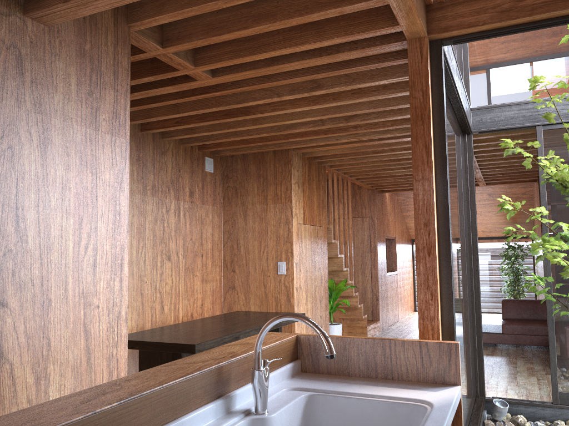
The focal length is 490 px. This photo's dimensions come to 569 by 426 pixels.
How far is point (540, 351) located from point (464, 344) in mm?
3268

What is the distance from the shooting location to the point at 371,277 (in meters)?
8.55

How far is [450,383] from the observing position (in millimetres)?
1558

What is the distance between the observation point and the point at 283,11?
7.40ft

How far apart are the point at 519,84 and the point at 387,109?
1396 mm

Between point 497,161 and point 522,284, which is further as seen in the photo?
point 522,284

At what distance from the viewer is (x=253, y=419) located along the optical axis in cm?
130

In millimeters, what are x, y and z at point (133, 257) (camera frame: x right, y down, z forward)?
(-1296, 342, 4016)

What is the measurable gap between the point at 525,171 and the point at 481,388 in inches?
143

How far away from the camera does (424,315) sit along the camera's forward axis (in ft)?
7.71

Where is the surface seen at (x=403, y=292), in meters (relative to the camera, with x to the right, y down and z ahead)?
(2.16, 1.50, 9.61)

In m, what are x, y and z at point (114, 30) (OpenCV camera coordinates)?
(-0.79, -0.82, 2.19)

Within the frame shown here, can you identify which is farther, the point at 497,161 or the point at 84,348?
the point at 497,161

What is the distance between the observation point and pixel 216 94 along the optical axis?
323 cm

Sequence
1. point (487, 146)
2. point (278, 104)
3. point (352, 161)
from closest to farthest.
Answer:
point (278, 104)
point (487, 146)
point (352, 161)

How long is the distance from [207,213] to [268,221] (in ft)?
2.06

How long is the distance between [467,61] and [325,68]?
6.75 ft

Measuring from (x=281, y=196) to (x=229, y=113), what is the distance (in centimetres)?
138

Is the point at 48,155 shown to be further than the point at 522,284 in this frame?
No

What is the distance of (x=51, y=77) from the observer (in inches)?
73.6

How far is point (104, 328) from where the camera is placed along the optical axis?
2044 mm

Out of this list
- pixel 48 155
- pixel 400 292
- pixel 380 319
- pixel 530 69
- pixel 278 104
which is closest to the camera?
pixel 48 155

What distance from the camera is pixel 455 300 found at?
10.2 ft
